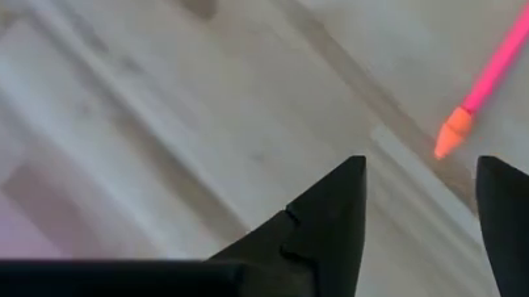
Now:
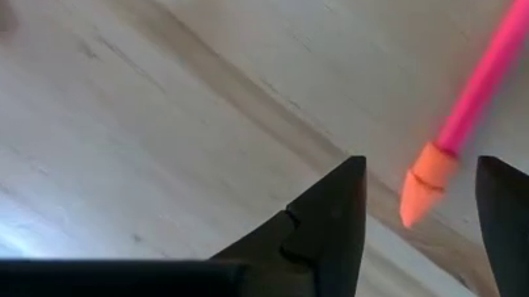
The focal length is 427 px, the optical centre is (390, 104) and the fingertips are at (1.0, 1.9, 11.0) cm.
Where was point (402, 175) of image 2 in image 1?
[439, 127]
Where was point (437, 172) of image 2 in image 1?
[463, 124]
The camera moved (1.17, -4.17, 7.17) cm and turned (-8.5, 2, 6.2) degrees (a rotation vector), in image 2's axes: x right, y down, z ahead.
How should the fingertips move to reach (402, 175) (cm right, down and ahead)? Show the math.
Same point in image 1: (439, 127)
Lens distortion: small
Without the rotation = (439, 127) rotated by (8.5, -2, -6.2) degrees = (423, 59)
Parallax in y = 59 − 175 = -116 px
Pixels from centre = 59 − 104 = -45 px
Depth = (focal length × move down − pixels from centre × move ahead) ÷ parallax = (427 × (-4.17) − (-45) × 7.17) ÷ (-116) = (-1780.59 − (-322.65)) ÷ (-116) = -1457.94 ÷ (-116) = 12.6 cm
Right of the camera = (x − centre x) × depth ÷ focal length = (402 − 390) × 12.6 ÷ 427 = 0.4 cm
Down from the camera = (y − centre y) × depth ÷ focal length = (175 − 104) × 12.6 ÷ 427 = 2.1 cm
Offset = (right, down, depth) − fingertips = (0.4, 2.1, 12.6) − (1.0, 1.9, 11.0) = (-0.6, 0.2, 1.6) cm
If I closed now, would that point be between the fingertips? maybe
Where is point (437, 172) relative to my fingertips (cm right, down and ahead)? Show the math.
Same point in image 1: (463, 124)
Lens distortion: small
Without the rotation = (463, 124) rotated by (8.5, -2, -6.2) degrees = (446, 53)
Parallax in y = 53 − 172 = -119 px
Pixels from centre = 53 − 104 = -51 px
Depth = (focal length × move down − pixels from centre × move ahead) ÷ parallax = (427 × (-4.17) − (-51) × 7.17) ÷ (-119) = (-1780.59 − (-365.67)) ÷ (-119) = -1414.92 ÷ (-119) = 11.9 cm
Right of the camera = (x − centre x) × depth ÷ focal length = (437 − 390) × 11.9 ÷ 427 = 1.3 cm
Down from the camera = (y − centre y) × depth ÷ focal length = (172 − 104) × 11.9 ÷ 427 = 1.9 cm
Offset = (right, down, depth) − fingertips = (1.3, 1.9, 11.9) − (1.0, 1.9, 11.0) = (0.3, 0.0, 0.9) cm
If I closed now, would that point be between the fingertips? maybe
